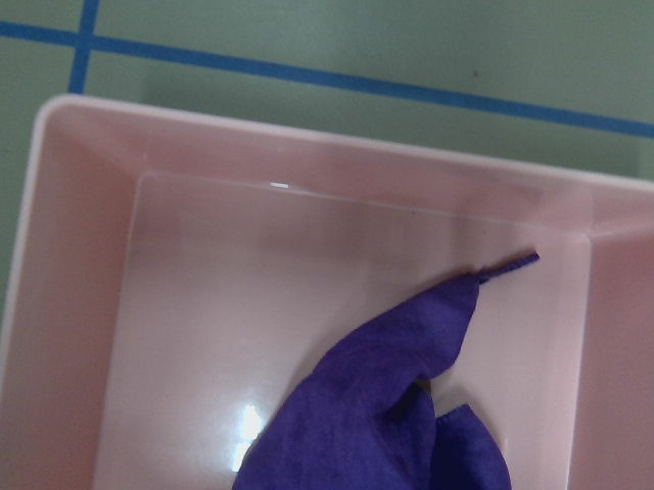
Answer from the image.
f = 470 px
- 3D dist the point at (470, 135) to the point at (442, 421): 0.190 m
- 3D dist the point at (634, 128) to the point at (586, 155): 0.041 m
- 3D dist the point at (475, 203) to the point at (451, 167): 0.072 m
